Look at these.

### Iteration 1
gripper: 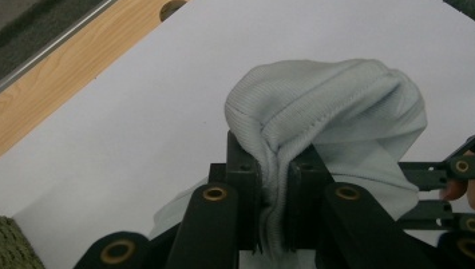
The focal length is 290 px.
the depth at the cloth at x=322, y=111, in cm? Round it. 9cm
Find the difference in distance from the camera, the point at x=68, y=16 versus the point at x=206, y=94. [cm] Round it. 82cm
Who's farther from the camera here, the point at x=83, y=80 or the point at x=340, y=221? the point at x=83, y=80
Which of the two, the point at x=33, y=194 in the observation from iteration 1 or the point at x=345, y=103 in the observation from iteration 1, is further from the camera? the point at x=33, y=194 in the observation from iteration 1

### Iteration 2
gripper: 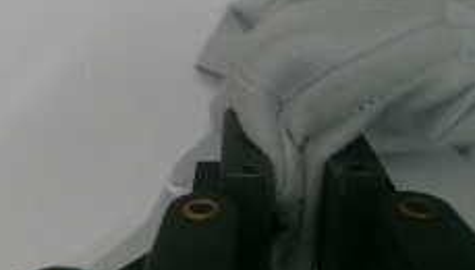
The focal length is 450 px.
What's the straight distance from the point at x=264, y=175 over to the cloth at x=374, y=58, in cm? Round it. 3cm
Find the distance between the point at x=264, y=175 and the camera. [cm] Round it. 8cm
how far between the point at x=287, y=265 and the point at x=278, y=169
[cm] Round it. 2cm
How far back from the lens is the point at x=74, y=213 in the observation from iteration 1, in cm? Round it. 33cm
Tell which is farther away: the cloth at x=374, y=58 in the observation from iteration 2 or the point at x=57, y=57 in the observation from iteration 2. the point at x=57, y=57 in the observation from iteration 2
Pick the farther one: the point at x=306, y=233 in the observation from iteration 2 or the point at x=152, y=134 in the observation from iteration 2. the point at x=152, y=134 in the observation from iteration 2
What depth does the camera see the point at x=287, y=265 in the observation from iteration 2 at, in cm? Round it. 10cm
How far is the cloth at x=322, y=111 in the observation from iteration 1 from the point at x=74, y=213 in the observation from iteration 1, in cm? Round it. 34cm
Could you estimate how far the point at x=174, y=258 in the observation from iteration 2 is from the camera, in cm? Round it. 6cm
